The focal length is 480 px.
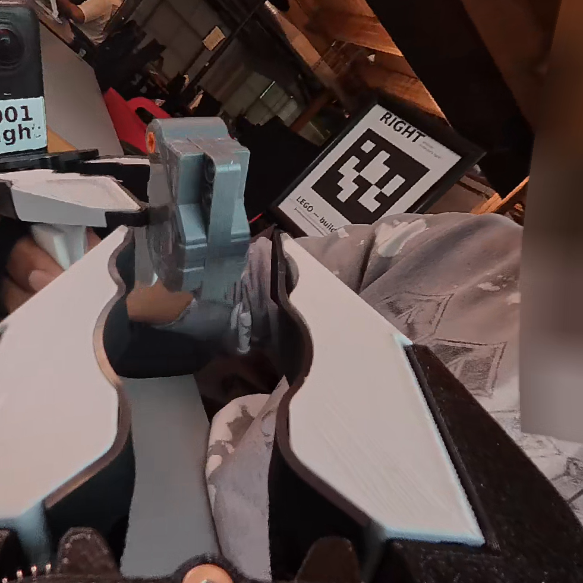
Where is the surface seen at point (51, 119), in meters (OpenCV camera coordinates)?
(-0.362, -0.259, 0.660)

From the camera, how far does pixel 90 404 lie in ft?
0.24

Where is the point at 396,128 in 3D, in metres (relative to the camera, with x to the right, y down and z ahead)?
(0.177, -0.295, 0.909)

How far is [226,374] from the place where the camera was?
543 millimetres

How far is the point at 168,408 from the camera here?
1.297 ft

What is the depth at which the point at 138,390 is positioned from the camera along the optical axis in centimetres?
38.2

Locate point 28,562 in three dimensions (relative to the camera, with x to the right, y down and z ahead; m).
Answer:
(-0.036, 0.037, 0.060)

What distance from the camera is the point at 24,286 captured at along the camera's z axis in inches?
7.95

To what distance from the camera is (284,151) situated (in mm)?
1370

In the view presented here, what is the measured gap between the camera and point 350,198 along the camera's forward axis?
907 mm

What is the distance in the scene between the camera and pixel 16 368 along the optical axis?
78 millimetres

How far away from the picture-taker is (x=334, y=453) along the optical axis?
0.07 meters
